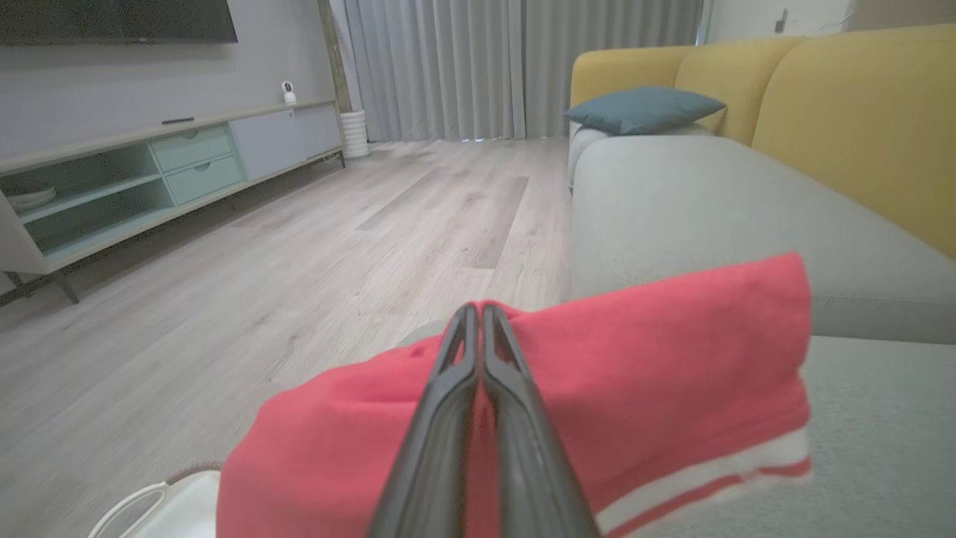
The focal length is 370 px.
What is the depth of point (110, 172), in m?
1.543
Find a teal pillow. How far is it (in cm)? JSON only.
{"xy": [642, 110], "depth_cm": 143.3}
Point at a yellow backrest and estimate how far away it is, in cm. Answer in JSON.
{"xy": [857, 110], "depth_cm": 79.0}
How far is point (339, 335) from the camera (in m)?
1.019
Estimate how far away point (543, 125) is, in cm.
347.0
